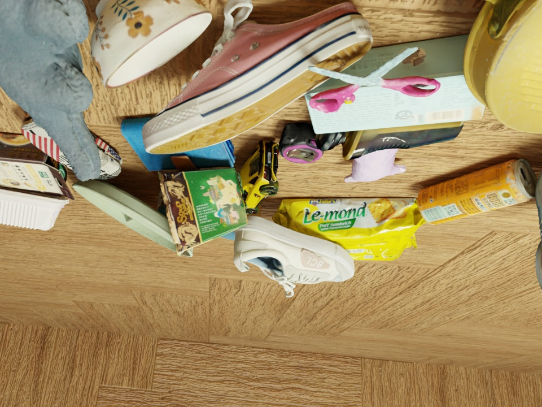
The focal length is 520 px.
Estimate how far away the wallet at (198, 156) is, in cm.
69.7
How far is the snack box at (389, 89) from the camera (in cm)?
52.8
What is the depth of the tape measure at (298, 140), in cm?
66.3
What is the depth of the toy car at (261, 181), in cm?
73.9
